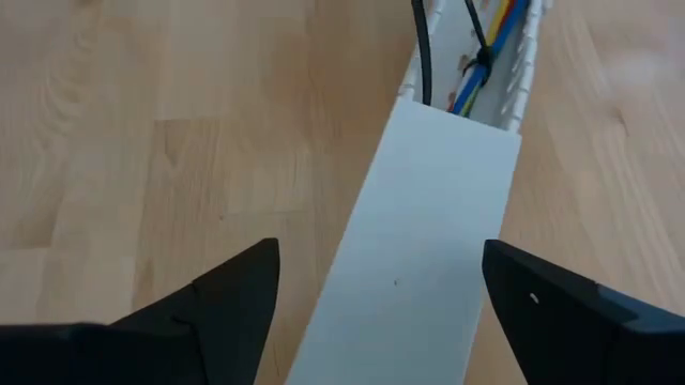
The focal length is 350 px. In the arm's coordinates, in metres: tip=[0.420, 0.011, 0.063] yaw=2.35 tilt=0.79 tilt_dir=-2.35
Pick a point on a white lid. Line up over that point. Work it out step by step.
White lid: pixel (416, 246)
Where the gripper would land: (377, 254)
Gap right in the picture ≈ 0.012 m
Gap up in the picture ≈ 0.002 m
Picture right, in the arm's axes = (cos(yaw), sin(yaw)) = (cos(2.35), sin(2.35)) = (-0.703, 0.711)
Picture up, in the arm's axes = (-sin(yaw), cos(yaw)) = (-0.711, -0.703)
Move = gap right × picture right + gap up × picture up = 0.012 × (-0.703, 0.711) + 0.002 × (-0.711, -0.703) = (-0.010, 0.007) m
New position = tip + move = (0.420, 0.011) + (-0.010, 0.007) = (0.410, 0.018) m
Length of the move = √((-0.010)² + 0.007²) = 0.012 m
Lined up to begin with (within 0.02 m)? 0.012 < 0.02, so yes
